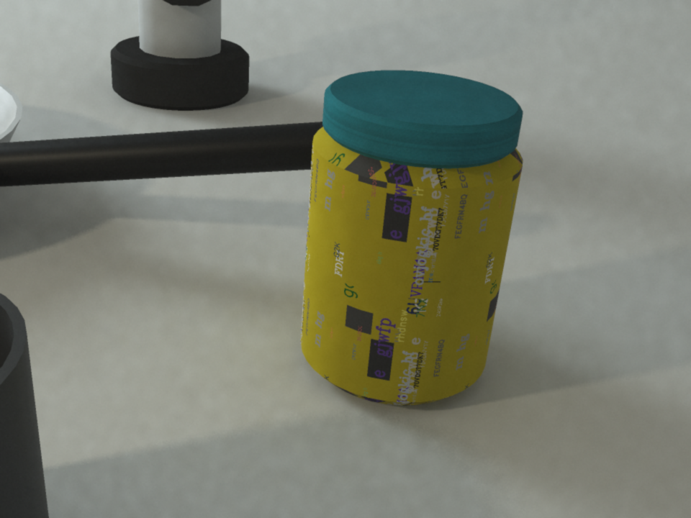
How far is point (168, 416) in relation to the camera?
304mm

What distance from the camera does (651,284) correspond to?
1.403 feet

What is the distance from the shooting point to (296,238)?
0.444 meters

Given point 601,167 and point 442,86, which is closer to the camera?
point 442,86

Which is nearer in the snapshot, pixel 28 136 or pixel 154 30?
pixel 28 136

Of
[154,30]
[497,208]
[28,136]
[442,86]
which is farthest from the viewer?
[154,30]

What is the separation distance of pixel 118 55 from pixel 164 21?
0.045 metres

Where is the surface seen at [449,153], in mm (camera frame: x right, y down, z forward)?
(34, -35, 270)

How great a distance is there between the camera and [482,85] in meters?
0.315

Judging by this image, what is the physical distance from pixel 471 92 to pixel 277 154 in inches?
4.27

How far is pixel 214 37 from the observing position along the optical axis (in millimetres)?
633

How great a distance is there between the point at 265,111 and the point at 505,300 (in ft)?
0.996

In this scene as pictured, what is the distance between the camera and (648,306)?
0.407m

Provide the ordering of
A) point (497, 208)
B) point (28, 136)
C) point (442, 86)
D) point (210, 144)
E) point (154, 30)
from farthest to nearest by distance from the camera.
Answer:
point (154, 30) > point (28, 136) > point (210, 144) > point (442, 86) > point (497, 208)

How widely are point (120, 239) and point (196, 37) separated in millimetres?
248

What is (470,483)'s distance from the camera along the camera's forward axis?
0.933ft

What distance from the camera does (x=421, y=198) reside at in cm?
27.4

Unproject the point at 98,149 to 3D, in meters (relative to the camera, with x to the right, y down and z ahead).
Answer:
(-0.118, -0.053, 0.395)

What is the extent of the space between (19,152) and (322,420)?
210 mm

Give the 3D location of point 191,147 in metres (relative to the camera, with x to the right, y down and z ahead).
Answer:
(-0.072, -0.052, 0.386)

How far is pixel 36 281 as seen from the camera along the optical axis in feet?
1.255

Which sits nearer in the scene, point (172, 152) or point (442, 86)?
point (442, 86)

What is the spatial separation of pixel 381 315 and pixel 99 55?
1.796 feet
